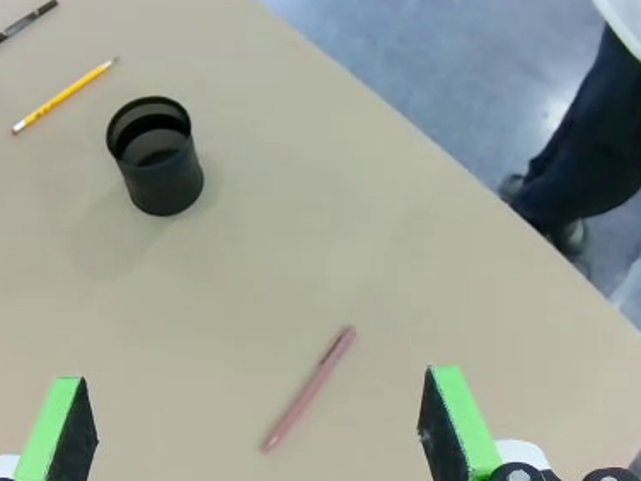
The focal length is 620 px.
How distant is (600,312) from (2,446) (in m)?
0.612

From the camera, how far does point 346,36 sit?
197.5 centimetres

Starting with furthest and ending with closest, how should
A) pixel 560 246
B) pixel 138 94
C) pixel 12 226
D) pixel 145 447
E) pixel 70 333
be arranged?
pixel 560 246
pixel 138 94
pixel 12 226
pixel 70 333
pixel 145 447

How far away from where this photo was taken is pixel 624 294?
148.5cm

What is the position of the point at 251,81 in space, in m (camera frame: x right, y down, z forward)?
(-0.079, -0.186, 0.701)

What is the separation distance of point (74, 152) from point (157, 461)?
352mm

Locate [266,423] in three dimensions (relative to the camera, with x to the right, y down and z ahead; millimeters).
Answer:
(-46, 167, 545)

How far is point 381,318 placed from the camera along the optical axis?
0.591 m

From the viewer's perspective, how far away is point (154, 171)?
543mm

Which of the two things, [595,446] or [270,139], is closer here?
[595,446]

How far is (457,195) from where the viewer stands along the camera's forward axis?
0.651m

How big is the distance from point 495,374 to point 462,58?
1592 millimetres

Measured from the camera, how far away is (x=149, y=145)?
1.951ft

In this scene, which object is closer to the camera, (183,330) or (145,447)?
(145,447)

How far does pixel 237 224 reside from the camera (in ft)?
2.051

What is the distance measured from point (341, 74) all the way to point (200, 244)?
26.6 cm

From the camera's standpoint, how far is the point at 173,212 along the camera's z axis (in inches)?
24.43

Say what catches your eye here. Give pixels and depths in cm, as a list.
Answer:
- tan table (416, 215): 63.8 cm
